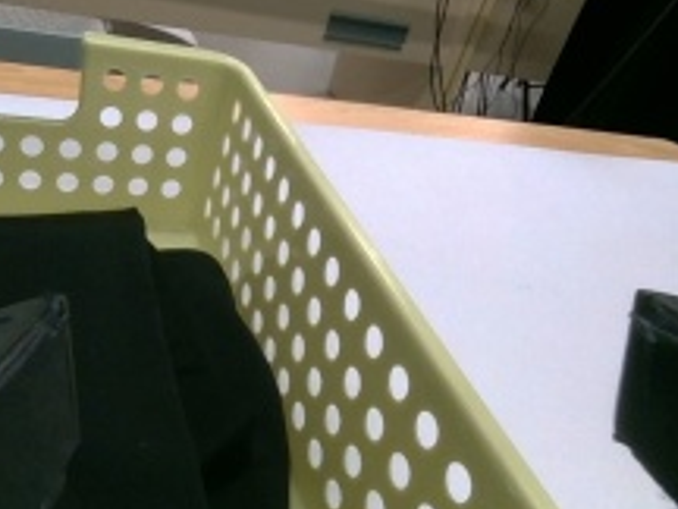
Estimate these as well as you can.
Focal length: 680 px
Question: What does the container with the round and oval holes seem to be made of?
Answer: It seems to be made of plastic.

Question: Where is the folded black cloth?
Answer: The black cloth is inside the green basket.

Question: What's the camera depth reading for the basket wall @ [362, 384] in millimetres? Tell me briefly.
Answer: Approximately 187mm.

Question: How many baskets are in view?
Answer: One basket.

